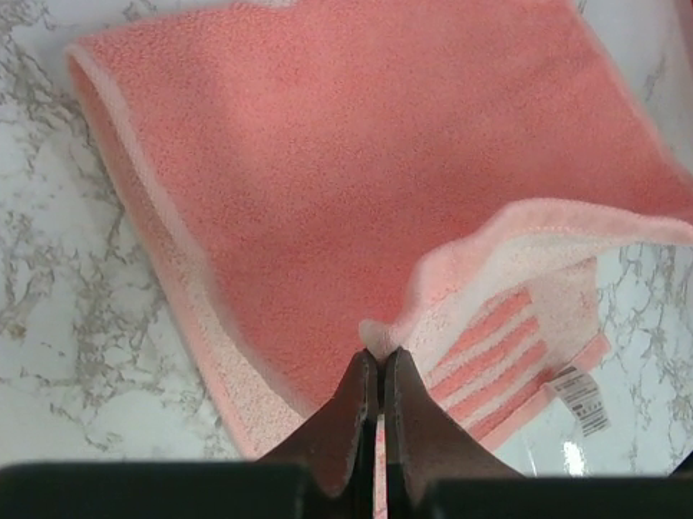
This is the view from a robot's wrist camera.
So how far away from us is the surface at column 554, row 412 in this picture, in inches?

13.5 in

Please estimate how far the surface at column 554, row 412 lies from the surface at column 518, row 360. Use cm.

5.2 cm

